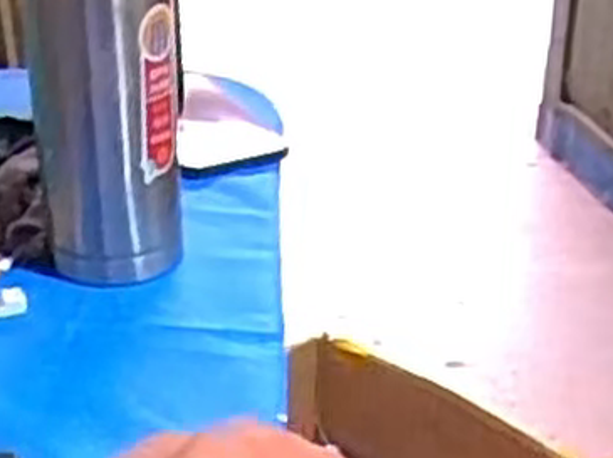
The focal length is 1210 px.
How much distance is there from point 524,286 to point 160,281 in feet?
3.981

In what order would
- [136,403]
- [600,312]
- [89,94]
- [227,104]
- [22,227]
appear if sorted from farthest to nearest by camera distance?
[600,312]
[227,104]
[22,227]
[89,94]
[136,403]

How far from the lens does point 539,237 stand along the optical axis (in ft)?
6.366

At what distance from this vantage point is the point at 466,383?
5.374 ft

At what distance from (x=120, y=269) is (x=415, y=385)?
0.667 metres

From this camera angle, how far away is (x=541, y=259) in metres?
1.877

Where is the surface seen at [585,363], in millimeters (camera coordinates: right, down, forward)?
(377, 183, 1665)

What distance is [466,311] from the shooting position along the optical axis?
1.750 m

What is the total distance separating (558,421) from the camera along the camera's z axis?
5.254 feet

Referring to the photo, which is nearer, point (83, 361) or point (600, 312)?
point (83, 361)

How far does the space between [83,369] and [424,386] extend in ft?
2.427

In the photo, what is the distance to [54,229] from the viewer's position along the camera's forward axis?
67.5cm

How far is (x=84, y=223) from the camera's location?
665 mm

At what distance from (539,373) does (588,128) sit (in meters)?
0.550

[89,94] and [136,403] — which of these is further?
[89,94]

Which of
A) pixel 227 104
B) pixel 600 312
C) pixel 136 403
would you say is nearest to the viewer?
pixel 136 403

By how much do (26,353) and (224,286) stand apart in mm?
120

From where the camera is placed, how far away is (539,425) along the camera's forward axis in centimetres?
159.7

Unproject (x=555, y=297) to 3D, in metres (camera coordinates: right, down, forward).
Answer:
(0.359, 0.100, 1.780)

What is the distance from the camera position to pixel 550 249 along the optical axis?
6.272 feet

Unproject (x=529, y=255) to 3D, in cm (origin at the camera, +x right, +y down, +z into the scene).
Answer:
(34.3, 4.2, 189.3)

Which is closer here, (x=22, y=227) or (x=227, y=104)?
(x=22, y=227)

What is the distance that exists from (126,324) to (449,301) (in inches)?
47.12
